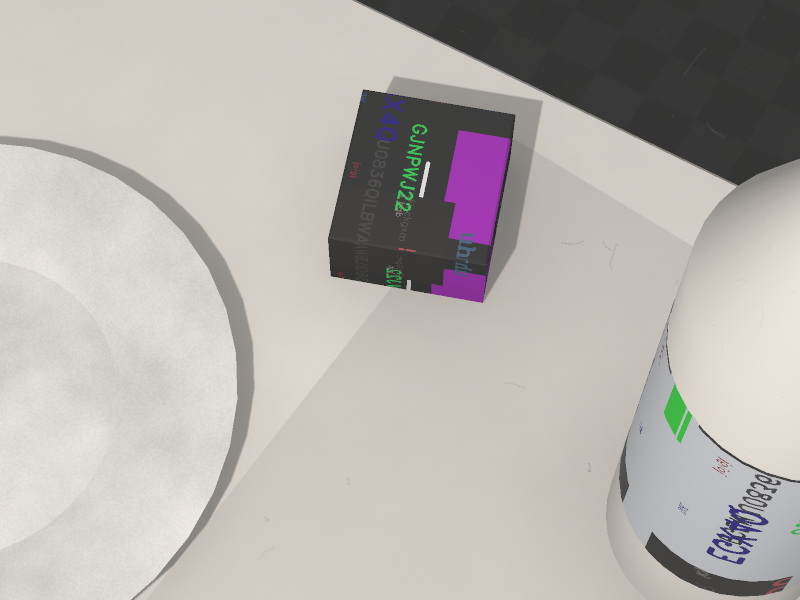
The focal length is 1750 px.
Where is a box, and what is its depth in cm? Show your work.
Position in the image: (421, 195)
Opposite edges: (403, 288), (435, 101)
Span in pixels = √((435 − 403)² + (288 − 101)²) = 190 px
Actual span ≈ 6.9 cm
Distance = focal length × actual span ÷ span in pixels = 1750 × 6.9 ÷ 190 = 63.6 cm
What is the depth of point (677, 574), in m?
0.558
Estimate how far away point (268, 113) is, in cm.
67.8
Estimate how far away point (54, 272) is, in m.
0.643
